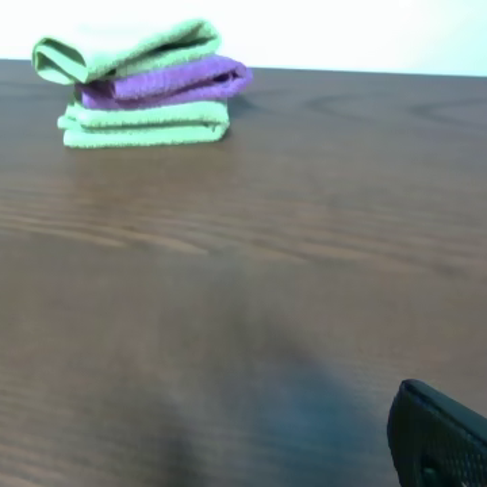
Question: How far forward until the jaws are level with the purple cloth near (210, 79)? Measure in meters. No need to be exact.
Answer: 0.37

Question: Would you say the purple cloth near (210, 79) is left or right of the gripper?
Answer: right

